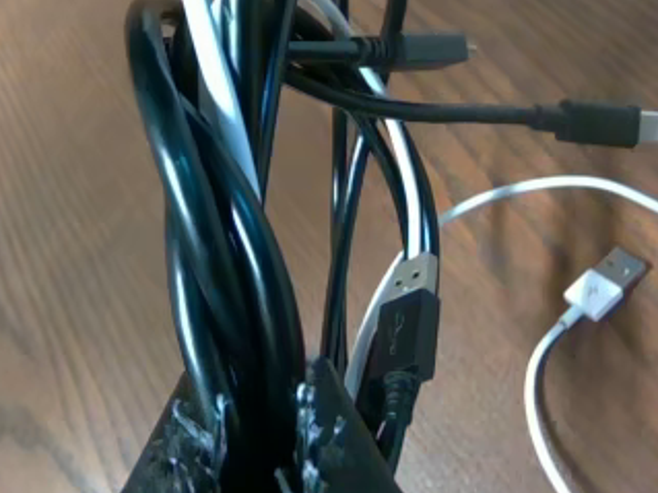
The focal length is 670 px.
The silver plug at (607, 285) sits 0.252 m from the camera.
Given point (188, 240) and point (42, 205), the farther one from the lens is point (42, 205).
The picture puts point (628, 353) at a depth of 0.246 m.
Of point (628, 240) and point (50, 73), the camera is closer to point (628, 240).
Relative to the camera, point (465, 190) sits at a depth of 0.281 m.
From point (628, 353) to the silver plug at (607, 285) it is 0.024 m.
